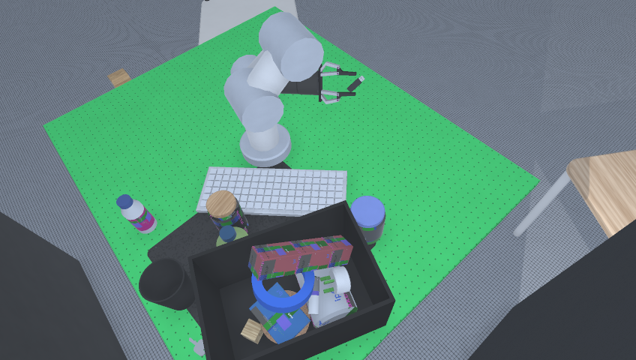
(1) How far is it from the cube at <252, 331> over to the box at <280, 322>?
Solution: approximately 68 mm
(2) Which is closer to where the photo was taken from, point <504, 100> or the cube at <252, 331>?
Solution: the cube at <252, 331>
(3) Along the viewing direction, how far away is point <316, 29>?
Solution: approximately 2332 mm
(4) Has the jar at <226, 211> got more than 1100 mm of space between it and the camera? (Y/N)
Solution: N
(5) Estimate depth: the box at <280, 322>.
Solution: approximately 668 mm
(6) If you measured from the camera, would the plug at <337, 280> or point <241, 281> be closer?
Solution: the plug at <337, 280>
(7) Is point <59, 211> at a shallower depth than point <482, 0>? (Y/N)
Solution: Y
